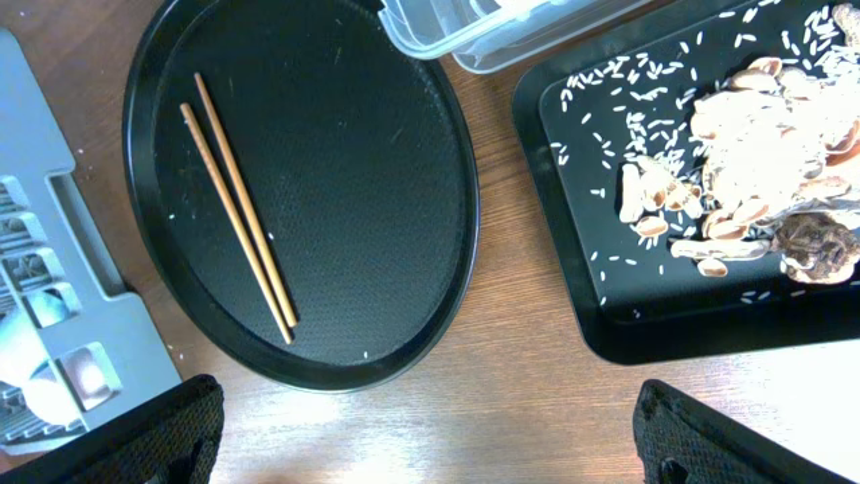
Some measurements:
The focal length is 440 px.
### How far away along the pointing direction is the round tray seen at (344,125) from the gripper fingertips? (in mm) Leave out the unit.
274

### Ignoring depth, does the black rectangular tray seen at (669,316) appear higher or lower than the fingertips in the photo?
Higher

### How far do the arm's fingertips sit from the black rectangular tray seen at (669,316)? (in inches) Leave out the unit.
9.7

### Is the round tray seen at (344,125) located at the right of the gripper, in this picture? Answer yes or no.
No

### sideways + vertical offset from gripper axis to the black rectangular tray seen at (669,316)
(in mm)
right 158, down 91

